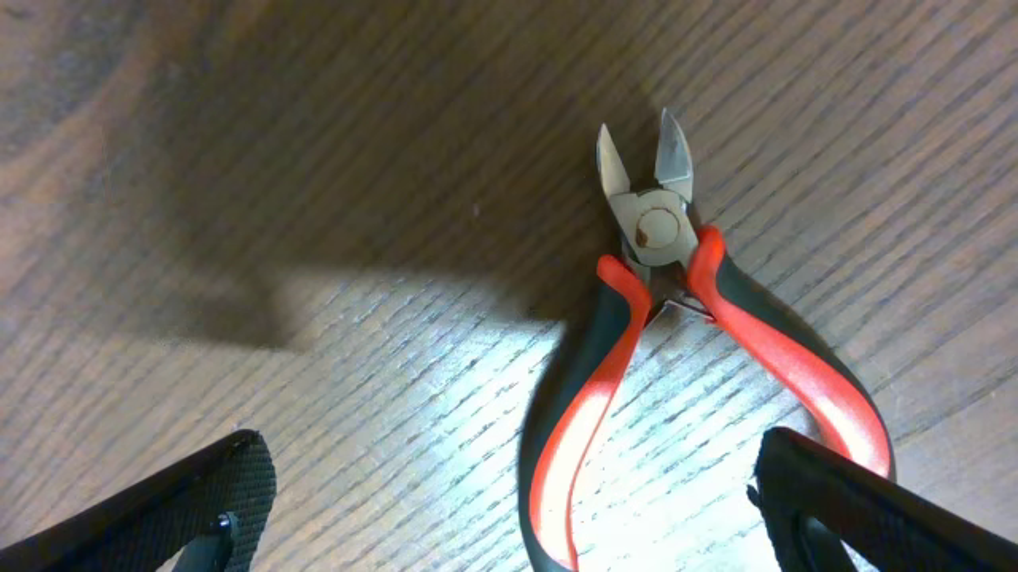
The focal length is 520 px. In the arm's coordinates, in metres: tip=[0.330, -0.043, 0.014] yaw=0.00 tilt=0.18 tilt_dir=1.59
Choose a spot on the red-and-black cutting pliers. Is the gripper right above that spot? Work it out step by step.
Red-and-black cutting pliers: pixel (665, 243)
Where the gripper would land: (504, 402)
Offset right in the picture ≈ 0.033 m
Offset up in the picture ≈ 0.039 m
Picture right, in the arm's axes = (cos(yaw), sin(yaw)) = (cos(0.00), sin(0.00)) = (1.000, 0.000)
Picture up, in the arm's axes = (-sin(yaw), cos(yaw)) = (0.000, 1.000)
Move = offset right × picture right + offset up × picture up = 0.033 × (1.000, 0.000) + 0.039 × (0.000, 1.000) = (0.033, 0.039) m
Goal = tip + move = (0.330, -0.043) + (0.033, 0.039) = (0.363, -0.004) m
Length of the move = √(0.033² + 0.039²) = 0.051 m
Lined up (within 0.02 m)? 0.051 ≥ 0.02, so no
